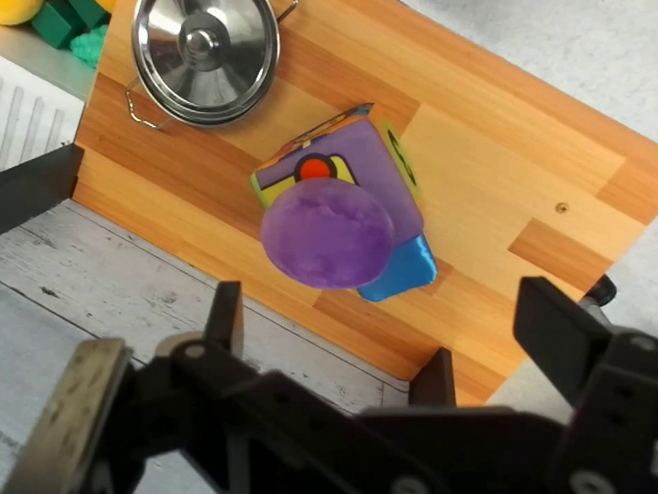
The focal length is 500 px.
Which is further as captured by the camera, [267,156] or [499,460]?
[267,156]

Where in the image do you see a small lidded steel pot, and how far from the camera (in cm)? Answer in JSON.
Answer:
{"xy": [208, 58], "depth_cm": 33.0}

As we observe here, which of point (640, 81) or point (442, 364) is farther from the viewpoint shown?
point (640, 81)

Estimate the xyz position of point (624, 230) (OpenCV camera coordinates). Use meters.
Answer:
(0.199, -0.011, 0.352)

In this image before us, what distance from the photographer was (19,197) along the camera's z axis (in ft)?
1.178

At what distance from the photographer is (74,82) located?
1.340ft

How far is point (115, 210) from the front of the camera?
0.422 metres

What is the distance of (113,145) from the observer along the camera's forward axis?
39.8 cm

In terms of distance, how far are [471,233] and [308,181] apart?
0.162m

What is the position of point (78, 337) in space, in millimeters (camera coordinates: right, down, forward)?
(-159, 57, 311)

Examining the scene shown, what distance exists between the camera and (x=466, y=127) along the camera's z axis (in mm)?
344

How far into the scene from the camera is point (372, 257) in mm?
247

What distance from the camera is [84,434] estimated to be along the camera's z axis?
0.275ft

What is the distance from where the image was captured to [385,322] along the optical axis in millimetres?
412

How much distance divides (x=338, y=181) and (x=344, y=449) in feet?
0.632

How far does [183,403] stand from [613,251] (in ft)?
1.110

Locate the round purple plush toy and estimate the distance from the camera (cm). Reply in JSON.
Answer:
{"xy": [328, 234], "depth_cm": 24.1}

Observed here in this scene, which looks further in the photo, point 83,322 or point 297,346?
point 297,346

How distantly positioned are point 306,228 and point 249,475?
0.153m
